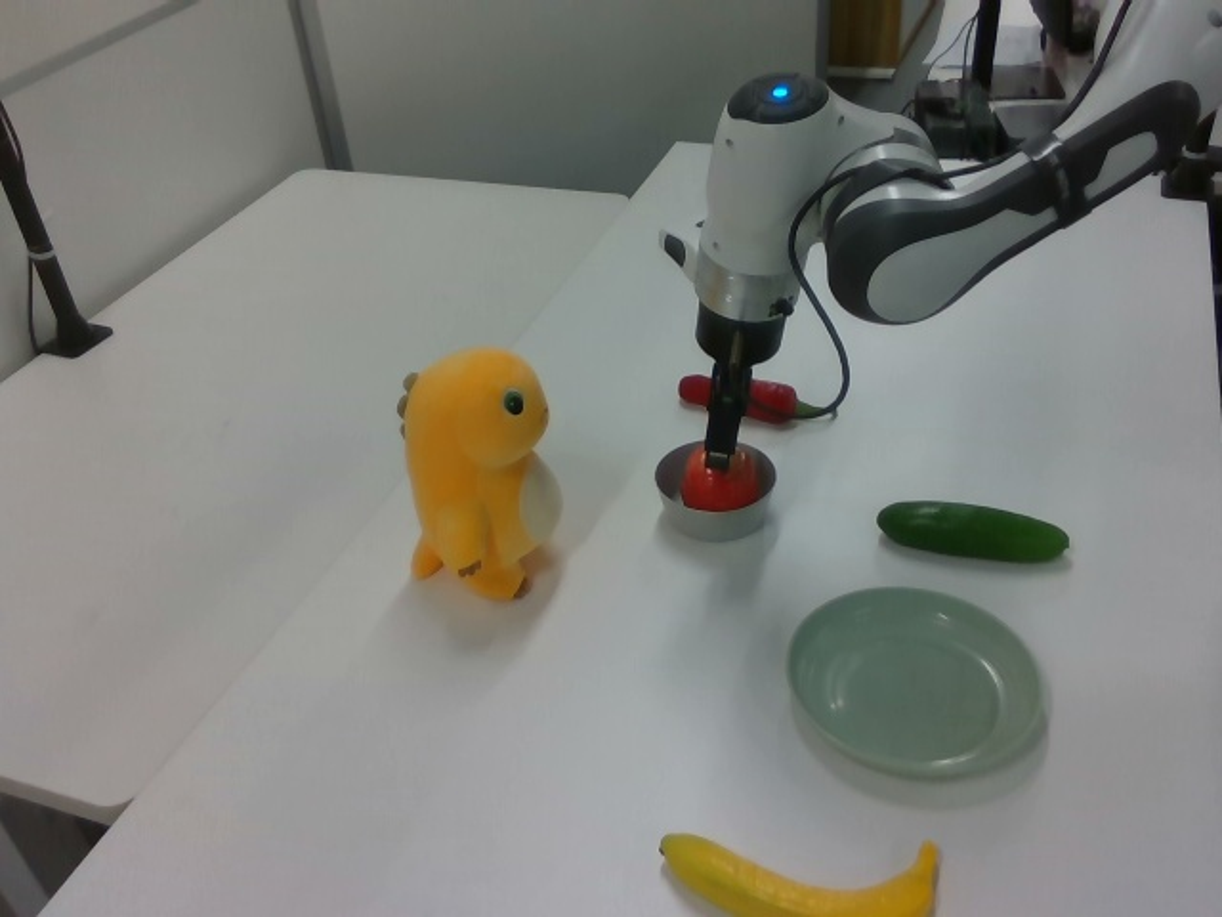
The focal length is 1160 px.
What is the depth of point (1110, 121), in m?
0.759
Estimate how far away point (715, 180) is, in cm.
86.7
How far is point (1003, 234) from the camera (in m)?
0.793
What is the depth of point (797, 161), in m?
0.829
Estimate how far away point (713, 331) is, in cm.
96.4
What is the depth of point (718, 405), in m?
0.972
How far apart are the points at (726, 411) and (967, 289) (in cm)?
23.0
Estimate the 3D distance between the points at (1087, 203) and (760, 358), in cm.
28.5
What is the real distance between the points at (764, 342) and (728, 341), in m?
0.030
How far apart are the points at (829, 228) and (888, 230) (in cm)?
6.8
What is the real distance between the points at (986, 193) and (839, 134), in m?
0.118
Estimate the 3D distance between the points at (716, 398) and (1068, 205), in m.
0.311
